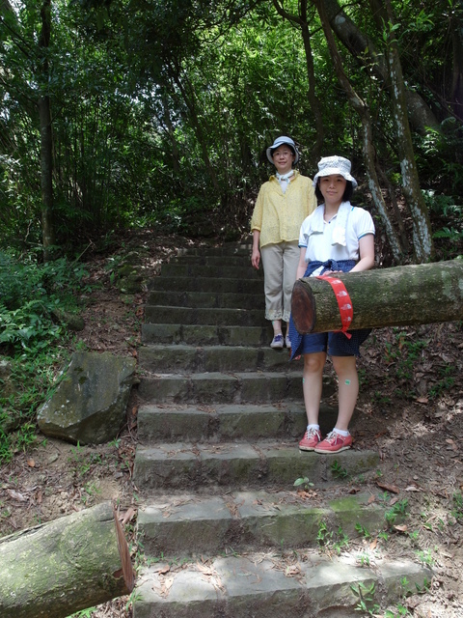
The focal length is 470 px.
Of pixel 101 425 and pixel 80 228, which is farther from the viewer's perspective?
pixel 80 228

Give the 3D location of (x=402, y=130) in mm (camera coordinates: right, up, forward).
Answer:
(1552, 1613, 4234)

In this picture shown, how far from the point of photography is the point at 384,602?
232cm

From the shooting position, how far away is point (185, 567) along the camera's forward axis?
237cm

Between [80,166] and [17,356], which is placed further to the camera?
[80,166]

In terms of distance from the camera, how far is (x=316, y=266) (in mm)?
3041

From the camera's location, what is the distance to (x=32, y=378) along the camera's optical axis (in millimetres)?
3236

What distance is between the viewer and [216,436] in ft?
10.5

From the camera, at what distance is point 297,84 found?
7102 mm

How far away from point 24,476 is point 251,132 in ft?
19.9

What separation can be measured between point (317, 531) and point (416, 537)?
0.54 m

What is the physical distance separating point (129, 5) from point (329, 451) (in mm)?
4475

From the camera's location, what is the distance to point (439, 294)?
7.29ft

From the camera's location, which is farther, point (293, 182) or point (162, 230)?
point (162, 230)

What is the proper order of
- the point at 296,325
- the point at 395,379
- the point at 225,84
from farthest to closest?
the point at 225,84 > the point at 395,379 > the point at 296,325

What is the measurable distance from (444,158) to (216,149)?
3571mm

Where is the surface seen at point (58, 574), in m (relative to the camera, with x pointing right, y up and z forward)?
(-0.51, -0.78, 1.37)

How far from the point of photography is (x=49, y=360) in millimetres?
3357

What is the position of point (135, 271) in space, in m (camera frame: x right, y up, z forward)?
(-1.04, 0.40, 5.06)

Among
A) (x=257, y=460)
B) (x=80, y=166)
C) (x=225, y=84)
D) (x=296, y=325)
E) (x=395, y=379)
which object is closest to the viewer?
(x=296, y=325)

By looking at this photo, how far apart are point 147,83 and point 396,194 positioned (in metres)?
3.43

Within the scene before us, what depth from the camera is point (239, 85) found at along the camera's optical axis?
7164 mm

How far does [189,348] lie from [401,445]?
175 cm
